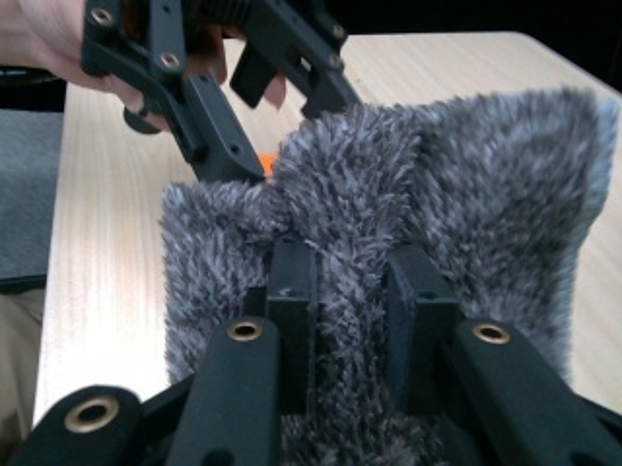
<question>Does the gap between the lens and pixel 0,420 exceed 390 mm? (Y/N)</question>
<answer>N</answer>
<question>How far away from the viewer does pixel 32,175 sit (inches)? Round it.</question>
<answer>50 in</answer>
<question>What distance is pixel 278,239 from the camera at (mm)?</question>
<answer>90 mm</answer>
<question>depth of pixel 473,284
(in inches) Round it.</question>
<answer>4 in</answer>
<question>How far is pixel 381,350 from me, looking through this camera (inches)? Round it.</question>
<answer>3 in</answer>
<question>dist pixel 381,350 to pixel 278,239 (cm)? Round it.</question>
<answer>3 cm</answer>
